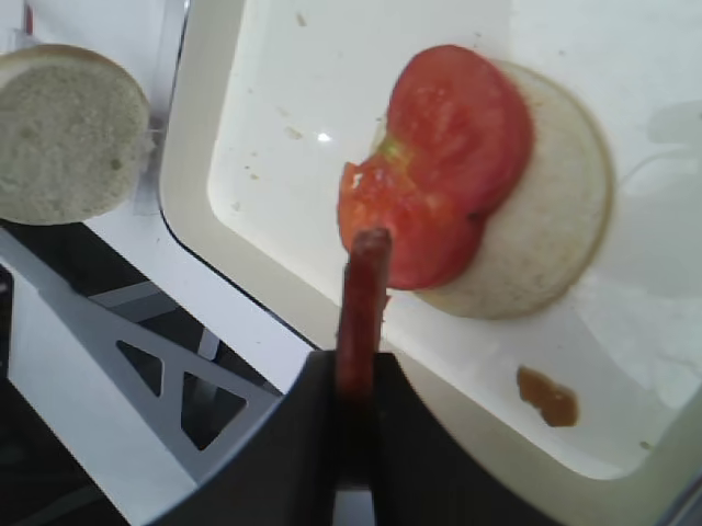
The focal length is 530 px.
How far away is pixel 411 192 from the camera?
19.4cm

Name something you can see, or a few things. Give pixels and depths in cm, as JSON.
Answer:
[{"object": "stacked tomato slices", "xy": [439, 182], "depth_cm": 18.6}]

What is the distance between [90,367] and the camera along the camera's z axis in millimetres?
394

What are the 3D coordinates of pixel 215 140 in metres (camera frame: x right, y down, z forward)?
(-0.071, -0.054, 0.276)

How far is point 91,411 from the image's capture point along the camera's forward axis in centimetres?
42.2

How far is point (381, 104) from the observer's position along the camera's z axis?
0.22 metres

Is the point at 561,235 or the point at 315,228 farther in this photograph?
the point at 315,228

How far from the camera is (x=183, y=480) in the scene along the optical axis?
45.6 cm

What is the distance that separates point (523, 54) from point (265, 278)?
0.490ft

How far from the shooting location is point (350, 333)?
3.92 inches

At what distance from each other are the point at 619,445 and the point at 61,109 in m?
0.27

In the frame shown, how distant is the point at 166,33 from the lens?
263 mm

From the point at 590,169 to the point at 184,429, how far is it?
0.41 metres

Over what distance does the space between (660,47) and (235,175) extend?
0.625ft

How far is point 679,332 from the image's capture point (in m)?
0.17

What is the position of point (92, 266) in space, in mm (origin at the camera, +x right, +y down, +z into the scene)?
(-194, 15, 400)

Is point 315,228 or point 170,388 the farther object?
point 170,388

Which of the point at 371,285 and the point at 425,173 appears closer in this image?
the point at 371,285
